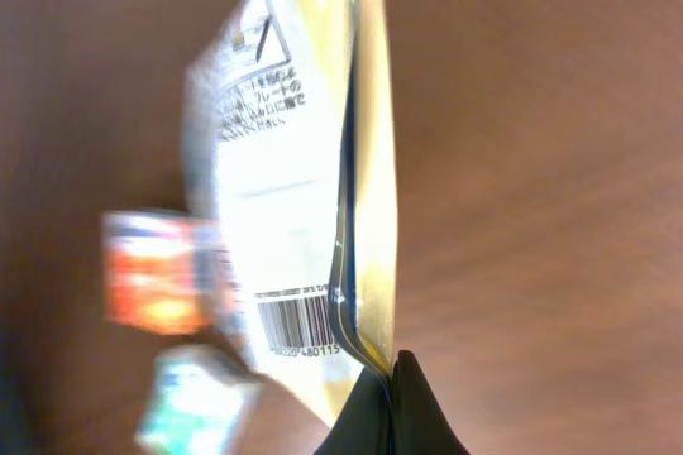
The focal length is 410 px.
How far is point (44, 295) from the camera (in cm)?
35.5
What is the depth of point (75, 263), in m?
0.334
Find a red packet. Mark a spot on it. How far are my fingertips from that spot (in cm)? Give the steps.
Where the fingertips would meet: pixel (391, 373), depth: about 9.5 cm
Red packet: pixel (154, 295), depth: about 26.0 cm
Forward = object depth - fingertip depth = 26.0 - 9.5 = 16.5 cm
Right of the fingertips: about -15.3 cm
Down from the fingertips: about 0.9 cm
Total distance = sqrt(forward^2 + right^2 + down^2) = sqrt(16.5^2 + (-15.3)^2 + 0.9^2) = 22.5 cm
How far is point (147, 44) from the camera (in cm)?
27.8
